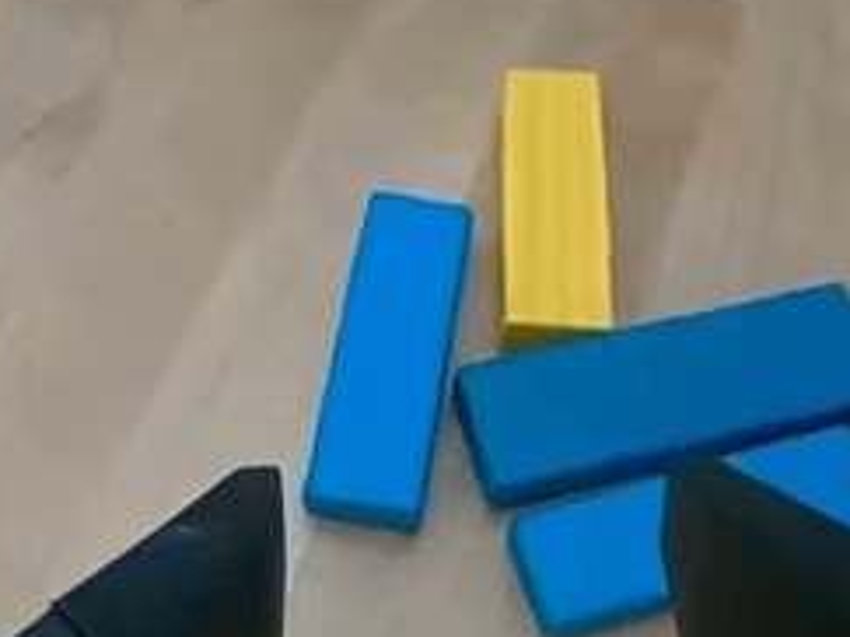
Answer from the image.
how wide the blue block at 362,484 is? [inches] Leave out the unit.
1.0
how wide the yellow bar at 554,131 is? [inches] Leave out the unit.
0.9
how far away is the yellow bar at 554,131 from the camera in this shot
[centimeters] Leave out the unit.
27.2
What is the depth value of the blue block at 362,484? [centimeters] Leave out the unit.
22.8
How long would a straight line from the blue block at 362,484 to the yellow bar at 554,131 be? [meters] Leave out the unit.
0.101
